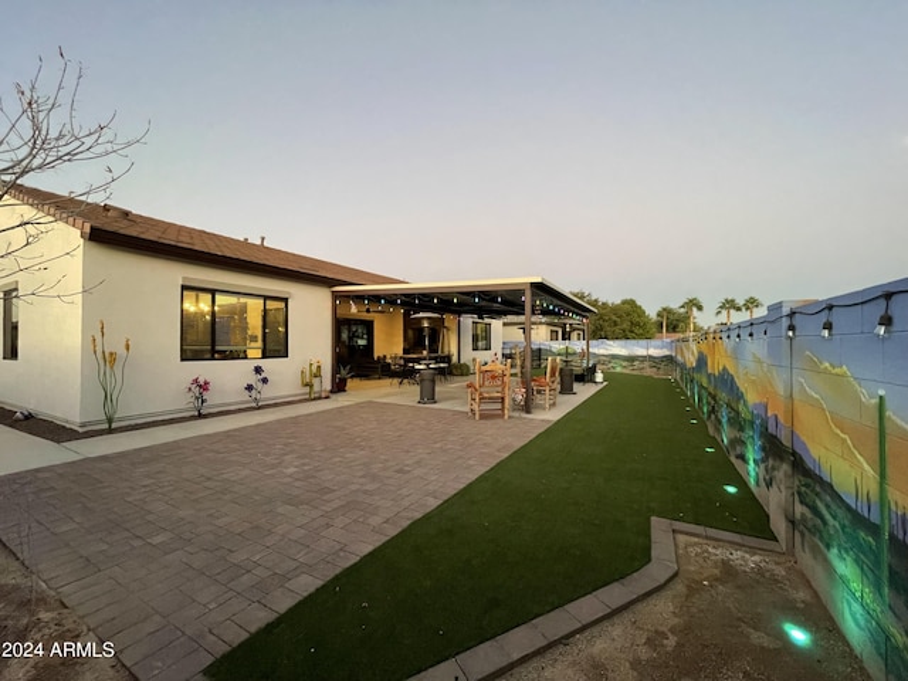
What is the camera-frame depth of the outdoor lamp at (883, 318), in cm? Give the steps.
Edges: (890, 294), (879, 336)
Actual span across the line of sight ≈ 19.3 cm
Span in pixels = sqrt((890 - 879)^2 + (336 - 294)^2) = 43 px
Focal length ≈ 380 px
Depth = focal length * actual span / span in pixels = 380 * 19.3 / 43 = 170.6 cm
